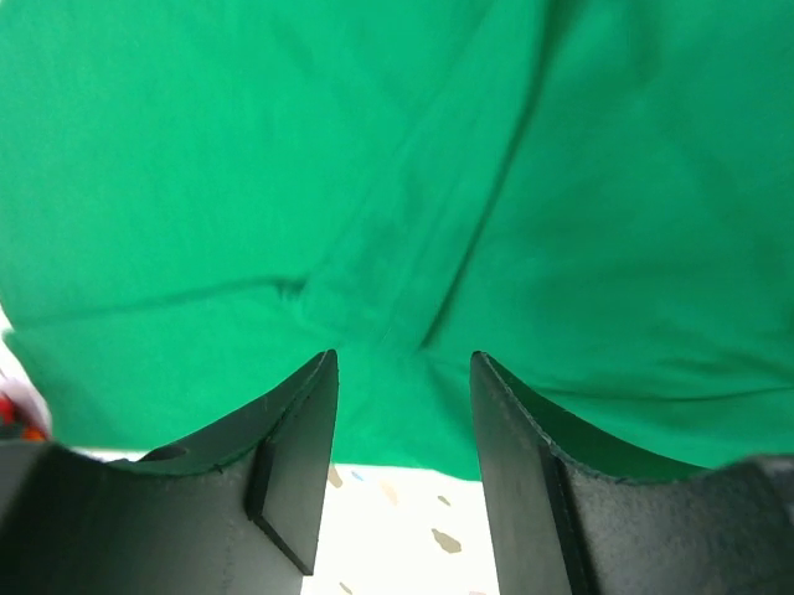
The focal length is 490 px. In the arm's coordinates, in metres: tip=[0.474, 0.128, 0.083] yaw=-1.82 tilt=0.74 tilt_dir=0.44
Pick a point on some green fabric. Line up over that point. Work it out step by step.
Green fabric: at (406, 185)
Going straight down, the gripper lands at: (483, 304)
Offset right in the picture ≈ -0.036 m
Offset up in the picture ≈ 0.048 m
Picture right, in the arm's axes = (cos(yaw), sin(yaw)) = (cos(-1.82), sin(-1.82)) = (-0.247, -0.969)
Picture up, in the arm's axes = (-sin(yaw), cos(yaw)) = (0.969, -0.247)
Move = offset right × picture right + offset up × picture up = -0.036 × (-0.247, -0.969) + 0.048 × (0.969, -0.247) = (0.055, 0.023) m
New position = tip + move = (0.474, 0.128) + (0.055, 0.023) = (0.529, 0.151) m
Length of the move = √(0.055² + 0.023²) = 0.060 m
Already lined up (within 0.02 m)? 0.060 ≥ 0.02, so no
